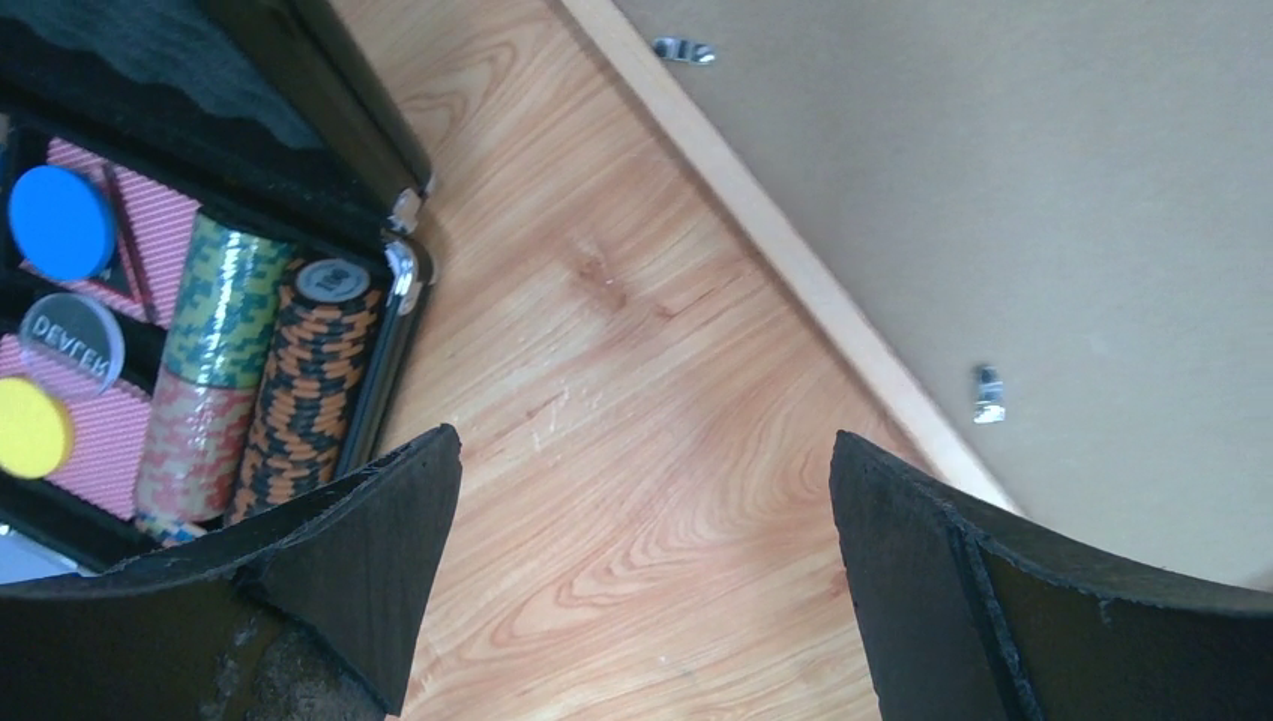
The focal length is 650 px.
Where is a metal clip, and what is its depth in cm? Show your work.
Position in the image: (674, 48)
Endpoints: (652, 45), (715, 56)
Apparent size = √((715 − 652)² + (56 − 45)²) = 64 px
Physical size ≈ 2.6 cm
Depth = focal length × physical size ÷ apparent size = 650 × 2.6 ÷ 64 = 26.4 cm
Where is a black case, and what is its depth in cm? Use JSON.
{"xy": [222, 93], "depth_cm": 22.7}
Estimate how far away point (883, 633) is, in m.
0.115
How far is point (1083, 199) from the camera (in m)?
0.239
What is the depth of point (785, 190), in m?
0.257
